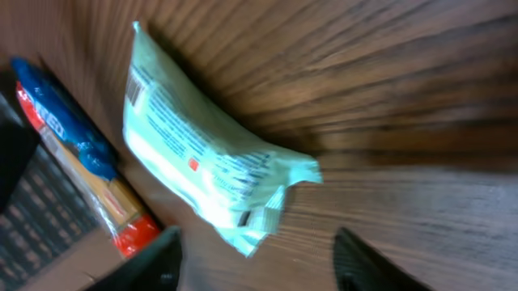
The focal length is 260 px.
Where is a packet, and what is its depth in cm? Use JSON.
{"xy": [231, 173], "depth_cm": 11.1}
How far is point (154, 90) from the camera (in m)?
0.124
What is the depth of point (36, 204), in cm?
45.3
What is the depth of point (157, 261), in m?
0.071
